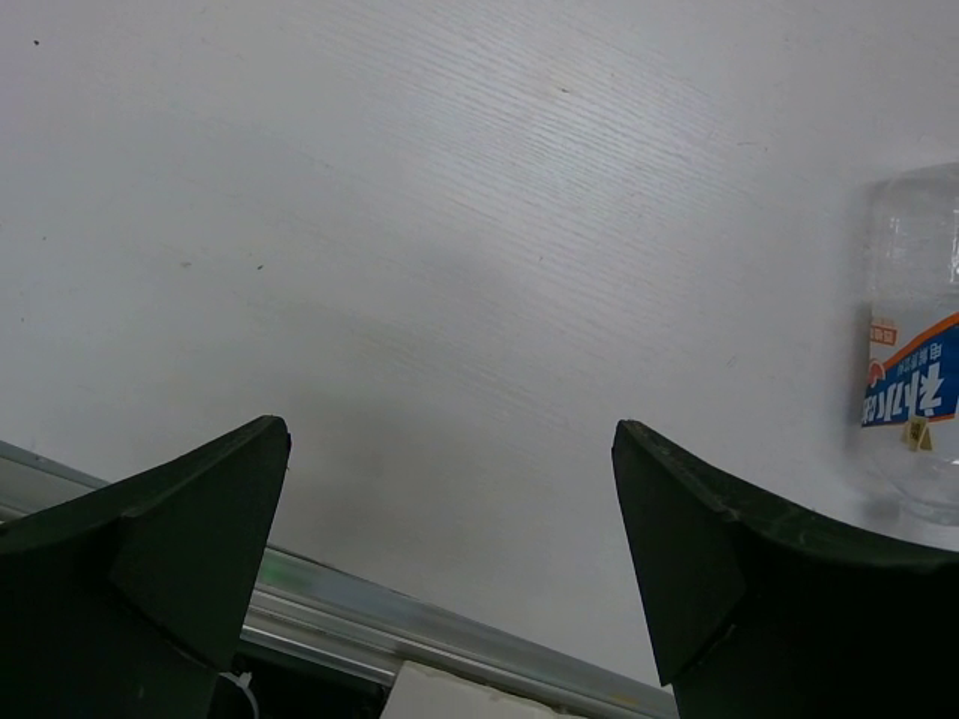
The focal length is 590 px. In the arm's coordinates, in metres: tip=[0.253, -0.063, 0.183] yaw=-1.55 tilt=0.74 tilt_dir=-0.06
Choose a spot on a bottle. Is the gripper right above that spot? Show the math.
Bottle: at (910, 426)
Where the gripper would land: (438, 347)
Offset right in the image ≈ 0.231 m
Offset up in the image ≈ -0.034 m
Image right, in the arm's axes = (cos(yaw), sin(yaw)) = (cos(-1.55), sin(-1.55)) = (0.021, -1.000)
Image up, in the arm's axes = (-sin(yaw), cos(yaw)) = (1.000, 0.021)
Move = offset right * image right + offset up * image up = 0.231 * (0.021, -1.000) + (-0.034) * (1.000, 0.021) = (-0.029, -0.232) m
Target = tip + move = (0.253, -0.063) + (-0.029, -0.232) = (0.224, -0.295) m
Distance to move = sqrt((-0.029)^2 + (-0.232)^2) = 0.234 m
Lined up (within 0.02 m)? 0.234 >= 0.02, so no
